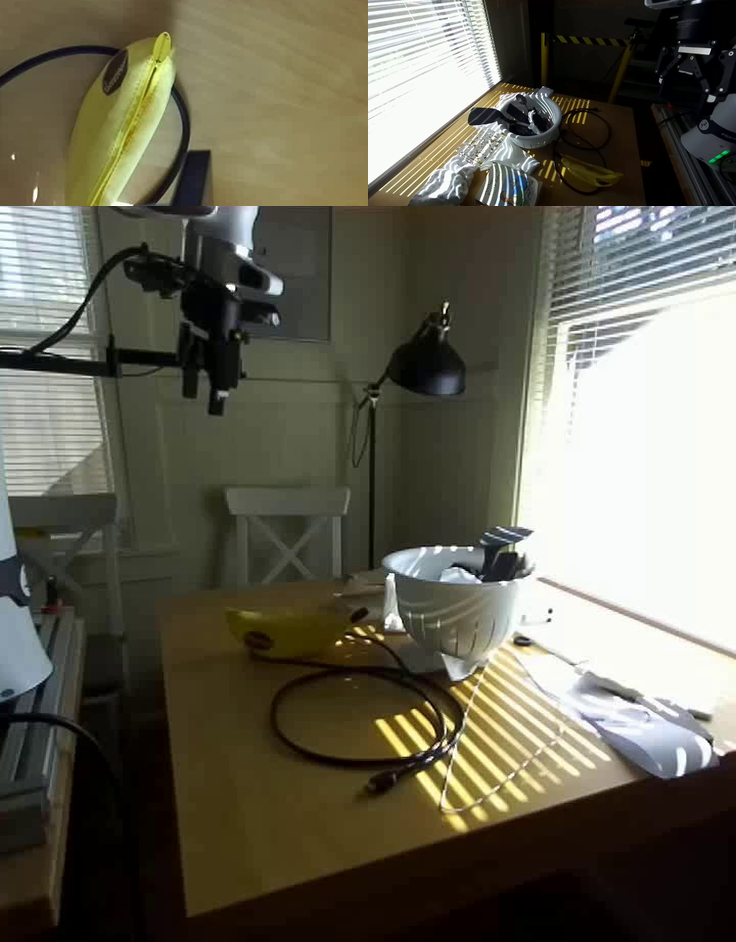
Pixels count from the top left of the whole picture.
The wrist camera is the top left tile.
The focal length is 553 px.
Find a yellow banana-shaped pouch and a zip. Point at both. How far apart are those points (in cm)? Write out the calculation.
Yellow banana-shaped pouch: pixel (93, 131), depth: about 50.2 cm
Zip: pixel (130, 131), depth: about 49.2 cm
Offset across the image: about 3.5 cm
Depth offset = 50.2 - 49.2 = 1.0 cm
Distance = sqrt(offset across the image^2 + depth offset^2) = sqrt(3.5^2 + 1.0^2) = 3.6 cm
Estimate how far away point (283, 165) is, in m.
0.611
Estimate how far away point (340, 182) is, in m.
0.638
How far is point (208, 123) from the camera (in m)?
0.571
